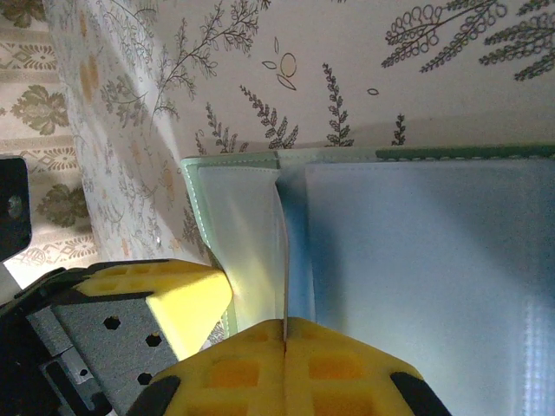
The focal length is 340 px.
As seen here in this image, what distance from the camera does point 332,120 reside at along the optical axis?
3.85 inches

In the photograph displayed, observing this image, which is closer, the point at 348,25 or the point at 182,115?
the point at 348,25

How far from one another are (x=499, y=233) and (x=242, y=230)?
3.78 inches

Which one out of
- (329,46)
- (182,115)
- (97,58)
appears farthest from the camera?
(97,58)

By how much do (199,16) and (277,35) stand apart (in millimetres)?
52

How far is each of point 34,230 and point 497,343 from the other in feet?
1.947

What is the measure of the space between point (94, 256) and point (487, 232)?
1.983ft

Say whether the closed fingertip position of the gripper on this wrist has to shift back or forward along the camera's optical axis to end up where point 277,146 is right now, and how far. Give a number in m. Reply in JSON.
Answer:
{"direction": "forward", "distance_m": 0.026}

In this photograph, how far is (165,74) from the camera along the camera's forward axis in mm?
179

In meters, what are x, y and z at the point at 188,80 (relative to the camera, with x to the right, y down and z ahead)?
(-0.043, -0.060, 0.160)

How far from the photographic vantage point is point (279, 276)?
0.127 metres

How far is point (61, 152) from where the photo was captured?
503 millimetres

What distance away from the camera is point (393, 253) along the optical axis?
0.082 metres

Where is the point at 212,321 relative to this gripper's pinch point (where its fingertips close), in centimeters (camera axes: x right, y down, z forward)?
(-3.2, 1.6, 5.9)

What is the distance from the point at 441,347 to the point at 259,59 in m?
0.103

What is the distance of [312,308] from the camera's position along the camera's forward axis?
0.110m

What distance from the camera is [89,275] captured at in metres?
0.159

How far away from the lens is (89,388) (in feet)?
0.467

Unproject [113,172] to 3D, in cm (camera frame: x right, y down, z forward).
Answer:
(-15.4, -3.3, 31.1)

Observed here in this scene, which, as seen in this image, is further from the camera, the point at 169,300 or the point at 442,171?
the point at 169,300

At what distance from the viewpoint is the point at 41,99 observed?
47.8 cm

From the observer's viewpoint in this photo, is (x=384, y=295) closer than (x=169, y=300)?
Yes

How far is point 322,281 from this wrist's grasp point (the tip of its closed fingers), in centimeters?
2.0

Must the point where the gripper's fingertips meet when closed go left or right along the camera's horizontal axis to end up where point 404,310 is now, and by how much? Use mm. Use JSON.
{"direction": "right", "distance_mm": 30}

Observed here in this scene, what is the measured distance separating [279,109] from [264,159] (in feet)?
0.062

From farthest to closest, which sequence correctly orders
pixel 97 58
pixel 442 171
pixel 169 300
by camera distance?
pixel 97 58 > pixel 169 300 > pixel 442 171

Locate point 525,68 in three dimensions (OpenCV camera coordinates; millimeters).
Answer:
(44, -25, 60)
